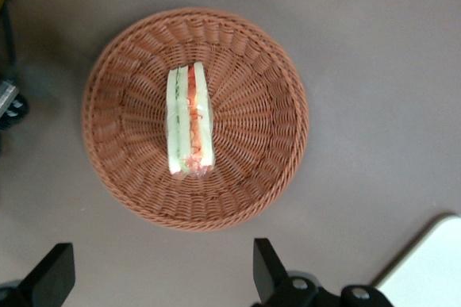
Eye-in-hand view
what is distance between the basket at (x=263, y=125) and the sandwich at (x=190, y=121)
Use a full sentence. The distance of the basket from the sandwich is about 128mm.
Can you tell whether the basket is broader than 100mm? yes
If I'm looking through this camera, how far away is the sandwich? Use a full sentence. From the viewpoint of this photo, the sandwich is 355mm away.
